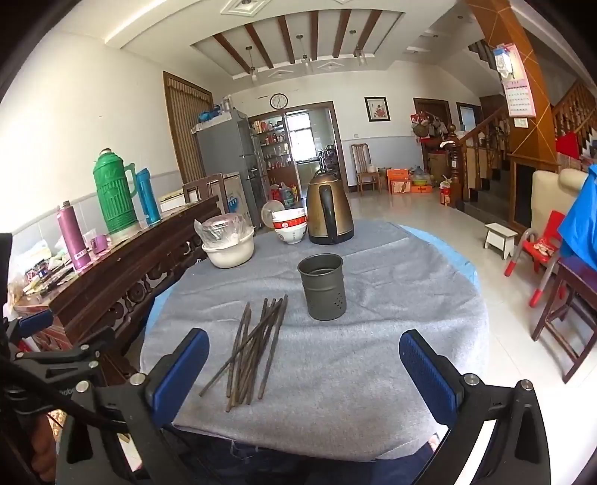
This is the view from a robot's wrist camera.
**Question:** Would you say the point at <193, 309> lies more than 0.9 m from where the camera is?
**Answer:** no

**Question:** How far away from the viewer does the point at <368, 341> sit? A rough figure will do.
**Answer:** about 0.3 m

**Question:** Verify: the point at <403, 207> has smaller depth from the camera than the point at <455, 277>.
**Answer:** no

